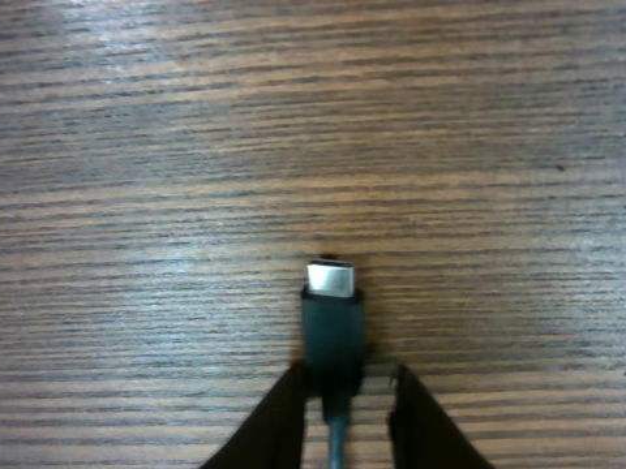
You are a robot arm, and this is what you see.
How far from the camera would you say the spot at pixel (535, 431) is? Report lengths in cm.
9.4 cm.
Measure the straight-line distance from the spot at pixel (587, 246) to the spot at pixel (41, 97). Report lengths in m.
0.097 m.
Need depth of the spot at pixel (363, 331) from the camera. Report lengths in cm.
8.4 cm.
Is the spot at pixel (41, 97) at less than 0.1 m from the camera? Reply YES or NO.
YES.
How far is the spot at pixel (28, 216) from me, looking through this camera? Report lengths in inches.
3.3 in.
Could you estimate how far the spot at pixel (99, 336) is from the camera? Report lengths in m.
0.095 m.
